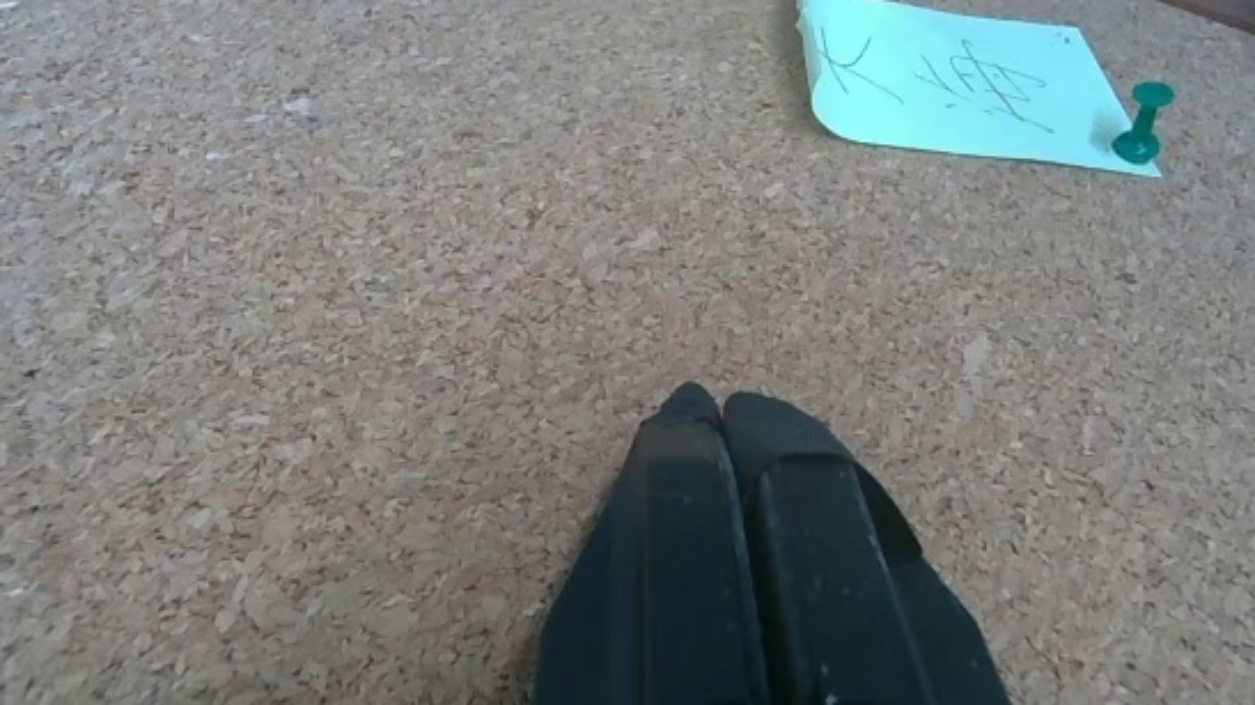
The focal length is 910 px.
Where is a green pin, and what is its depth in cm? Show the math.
Location: (1148, 127)
Edges: (1130, 162), (1160, 83)
Size in the image = √((1160 − 1130)² + (162 − 83)²) = 85 px
Real size ≈ 1.5 cm
Distance from the camera = focal length × real size ÷ size in the image = 910 × 1.5 ÷ 85 = 16.1 cm
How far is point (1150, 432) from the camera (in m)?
0.12
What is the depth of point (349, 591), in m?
0.09
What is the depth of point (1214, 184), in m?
0.16
